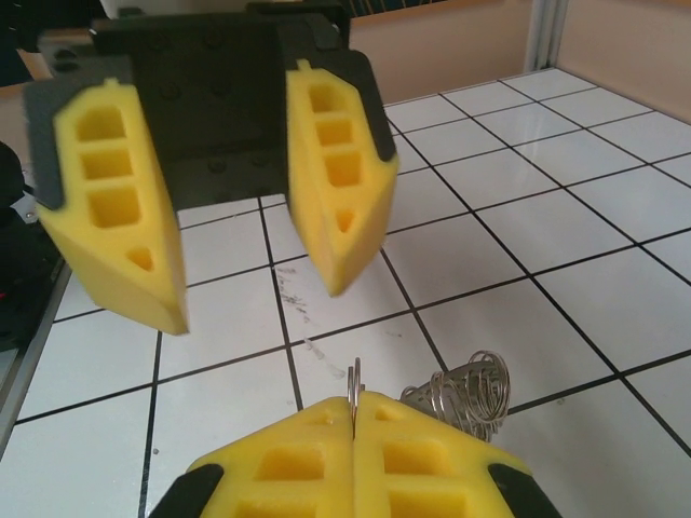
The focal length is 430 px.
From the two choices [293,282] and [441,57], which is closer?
[293,282]

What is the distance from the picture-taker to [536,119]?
0.550m

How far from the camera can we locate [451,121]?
57.8cm

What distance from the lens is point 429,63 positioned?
70.0 cm

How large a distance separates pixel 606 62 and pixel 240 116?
0.690m

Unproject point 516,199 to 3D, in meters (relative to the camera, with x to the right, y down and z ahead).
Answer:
(0.171, -0.064, 0.424)

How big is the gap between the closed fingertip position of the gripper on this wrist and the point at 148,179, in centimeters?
7.4

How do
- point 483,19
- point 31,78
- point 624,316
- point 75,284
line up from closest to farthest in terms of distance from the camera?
point 624,316
point 75,284
point 31,78
point 483,19

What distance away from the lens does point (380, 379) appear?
28.9 centimetres

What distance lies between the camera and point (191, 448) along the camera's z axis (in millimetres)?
268

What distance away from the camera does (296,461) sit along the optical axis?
0.236 ft

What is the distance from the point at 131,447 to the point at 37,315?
185mm

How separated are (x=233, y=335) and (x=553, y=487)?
23.6 centimetres

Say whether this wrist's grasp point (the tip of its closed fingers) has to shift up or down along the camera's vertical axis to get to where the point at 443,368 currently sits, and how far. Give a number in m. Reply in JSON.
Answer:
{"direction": "down", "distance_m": 0.037}

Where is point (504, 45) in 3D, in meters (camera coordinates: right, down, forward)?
(0.272, -0.371, 0.720)

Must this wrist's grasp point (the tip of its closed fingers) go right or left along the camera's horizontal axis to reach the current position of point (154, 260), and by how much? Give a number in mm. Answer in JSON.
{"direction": "left", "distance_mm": 44}

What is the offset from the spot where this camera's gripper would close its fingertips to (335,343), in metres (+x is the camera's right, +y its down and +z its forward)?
(-0.009, 0.025, 0.223)

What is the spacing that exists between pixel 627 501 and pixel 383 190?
220 mm

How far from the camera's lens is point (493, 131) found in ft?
1.772

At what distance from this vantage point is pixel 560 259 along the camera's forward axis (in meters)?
0.353

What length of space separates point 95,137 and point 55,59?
0.123ft

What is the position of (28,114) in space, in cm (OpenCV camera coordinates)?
(-7.6, -3.6, 10.2)

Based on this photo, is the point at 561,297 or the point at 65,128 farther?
the point at 561,297

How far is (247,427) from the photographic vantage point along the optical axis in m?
0.273

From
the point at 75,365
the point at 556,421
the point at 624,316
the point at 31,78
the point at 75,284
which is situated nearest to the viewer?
the point at 556,421

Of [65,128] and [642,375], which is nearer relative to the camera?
[65,128]

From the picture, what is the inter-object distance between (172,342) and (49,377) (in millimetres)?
95
